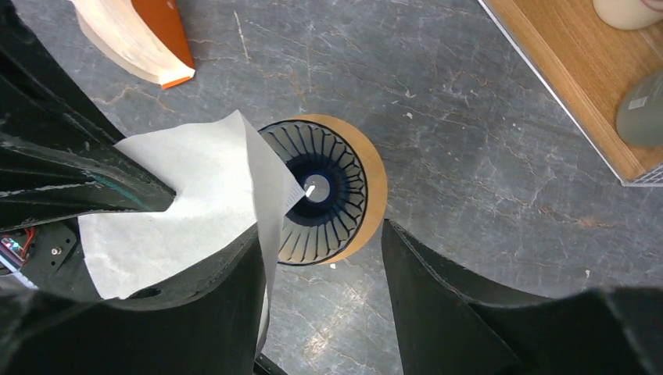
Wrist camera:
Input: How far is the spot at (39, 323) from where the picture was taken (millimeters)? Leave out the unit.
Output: 35
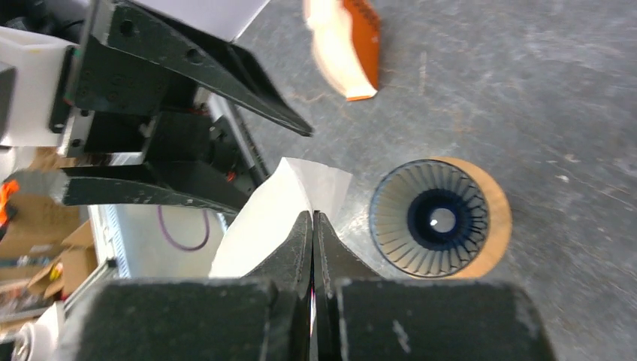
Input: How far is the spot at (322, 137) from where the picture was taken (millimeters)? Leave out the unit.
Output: 560
